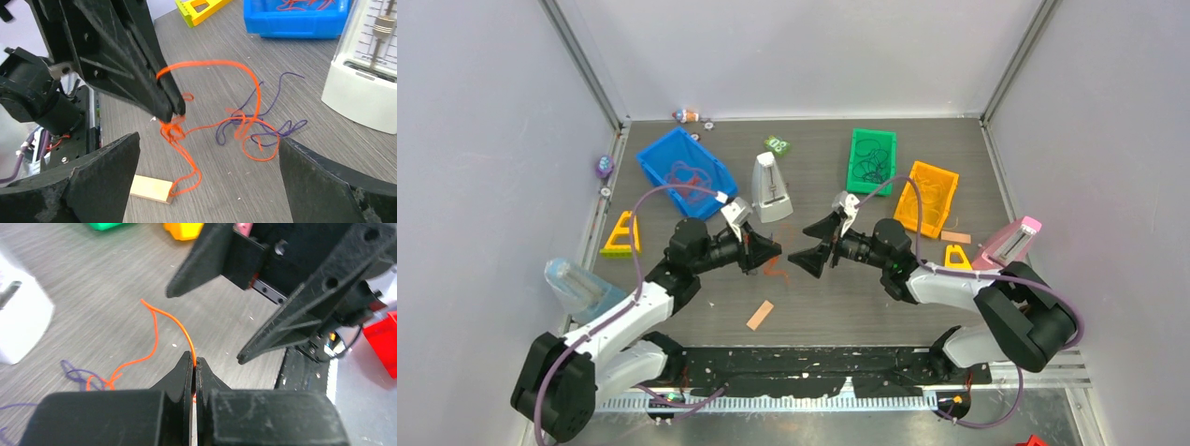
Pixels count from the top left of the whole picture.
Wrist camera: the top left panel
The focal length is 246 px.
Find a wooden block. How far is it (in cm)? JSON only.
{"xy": [150, 188], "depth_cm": 31.1}
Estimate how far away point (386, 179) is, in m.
0.246
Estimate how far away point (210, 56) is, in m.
0.454
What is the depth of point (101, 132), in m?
0.425
